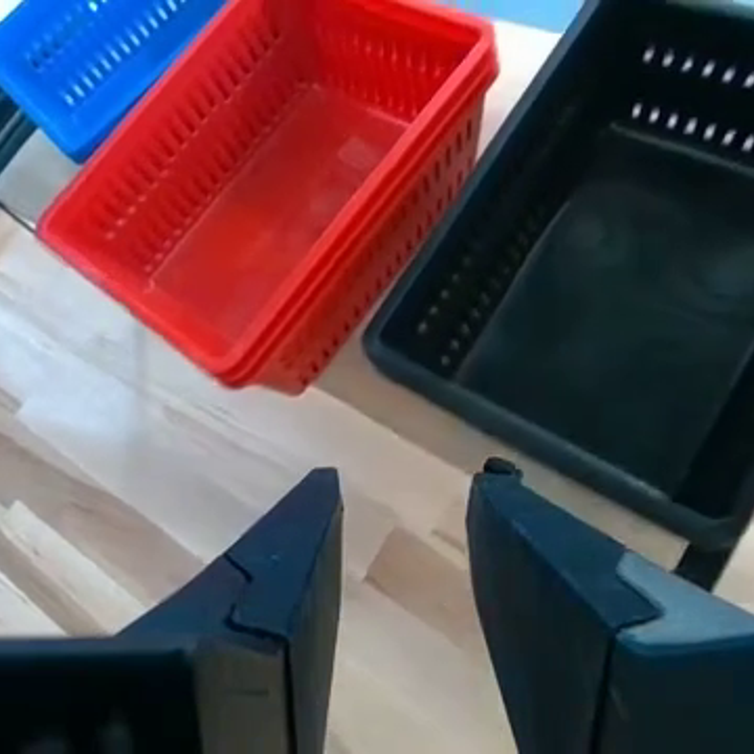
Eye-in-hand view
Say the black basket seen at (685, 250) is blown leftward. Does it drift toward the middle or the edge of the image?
the middle

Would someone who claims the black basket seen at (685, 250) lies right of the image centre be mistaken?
no

